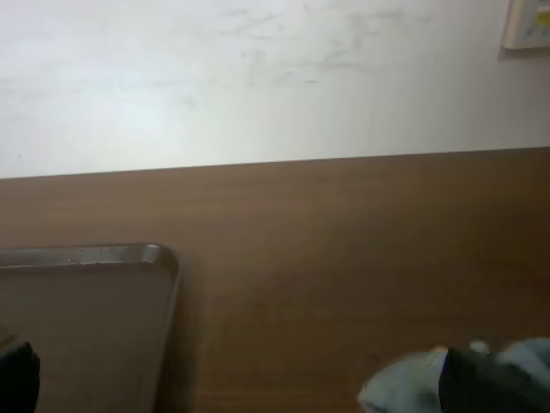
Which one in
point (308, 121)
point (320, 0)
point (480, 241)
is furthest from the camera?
point (308, 121)

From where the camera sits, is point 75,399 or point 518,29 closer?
point 75,399

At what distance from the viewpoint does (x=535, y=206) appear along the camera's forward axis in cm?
48.5

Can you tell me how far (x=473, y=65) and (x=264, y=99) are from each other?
275 millimetres

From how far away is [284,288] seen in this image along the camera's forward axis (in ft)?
1.222

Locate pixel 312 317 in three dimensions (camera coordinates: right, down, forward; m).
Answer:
(0.029, 0.089, 0.340)

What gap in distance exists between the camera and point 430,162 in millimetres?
599

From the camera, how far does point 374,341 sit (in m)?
0.318

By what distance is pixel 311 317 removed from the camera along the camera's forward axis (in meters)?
0.340

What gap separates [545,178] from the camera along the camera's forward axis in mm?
544

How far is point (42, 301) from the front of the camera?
0.360 meters

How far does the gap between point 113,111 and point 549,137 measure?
61.6cm

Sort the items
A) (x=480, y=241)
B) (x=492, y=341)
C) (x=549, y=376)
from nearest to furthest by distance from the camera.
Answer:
(x=549, y=376) → (x=492, y=341) → (x=480, y=241)

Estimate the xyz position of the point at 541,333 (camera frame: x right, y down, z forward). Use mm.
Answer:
(195, 93, 324)

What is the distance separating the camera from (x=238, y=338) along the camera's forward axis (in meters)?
0.321

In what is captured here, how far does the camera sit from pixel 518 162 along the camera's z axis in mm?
589

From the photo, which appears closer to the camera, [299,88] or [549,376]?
[549,376]

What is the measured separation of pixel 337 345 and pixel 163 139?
0.399 meters

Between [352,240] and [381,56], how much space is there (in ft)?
0.877

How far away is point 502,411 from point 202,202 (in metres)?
0.460

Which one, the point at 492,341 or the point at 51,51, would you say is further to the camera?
the point at 51,51

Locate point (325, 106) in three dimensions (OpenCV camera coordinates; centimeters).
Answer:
(6.8, -13.7, 58.7)

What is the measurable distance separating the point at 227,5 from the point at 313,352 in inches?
16.64
